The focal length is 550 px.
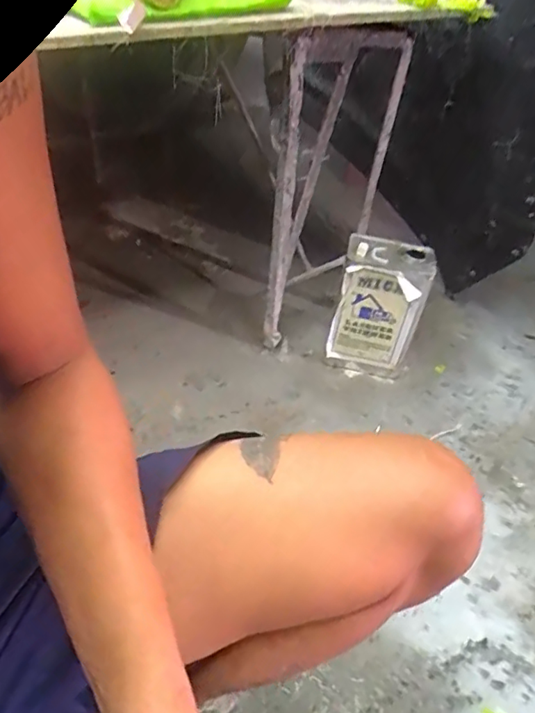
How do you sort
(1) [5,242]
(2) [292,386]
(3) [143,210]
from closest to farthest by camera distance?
1. (1) [5,242]
2. (2) [292,386]
3. (3) [143,210]

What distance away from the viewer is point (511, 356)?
3.872 ft

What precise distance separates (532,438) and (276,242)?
1.897 ft

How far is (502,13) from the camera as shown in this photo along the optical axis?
1.03 metres

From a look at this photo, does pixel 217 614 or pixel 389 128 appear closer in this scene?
pixel 217 614

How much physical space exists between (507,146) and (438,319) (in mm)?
426

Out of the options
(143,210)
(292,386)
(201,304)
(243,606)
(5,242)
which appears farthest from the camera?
(143,210)

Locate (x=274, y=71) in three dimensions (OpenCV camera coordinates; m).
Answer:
(0.026, -1.125, 2.179)

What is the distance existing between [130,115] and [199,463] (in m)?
1.23

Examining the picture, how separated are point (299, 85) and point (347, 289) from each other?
34.8 cm

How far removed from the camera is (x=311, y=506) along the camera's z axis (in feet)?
1.23

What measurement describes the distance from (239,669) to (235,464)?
0.482 feet

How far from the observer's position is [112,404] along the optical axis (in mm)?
369

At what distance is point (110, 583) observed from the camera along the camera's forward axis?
29.5 cm

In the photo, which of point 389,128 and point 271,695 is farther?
point 389,128

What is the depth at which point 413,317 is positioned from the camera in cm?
100.4

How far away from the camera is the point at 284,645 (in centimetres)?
39.3

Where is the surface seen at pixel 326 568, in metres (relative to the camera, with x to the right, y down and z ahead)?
(0.038, 0.137, 0.355)

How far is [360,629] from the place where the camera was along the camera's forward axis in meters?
0.40

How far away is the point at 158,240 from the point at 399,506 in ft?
3.85

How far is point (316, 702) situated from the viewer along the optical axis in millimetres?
631

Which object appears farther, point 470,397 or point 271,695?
point 470,397

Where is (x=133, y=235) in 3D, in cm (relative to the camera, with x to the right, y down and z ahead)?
(-33.6, -30.3, 139.0)
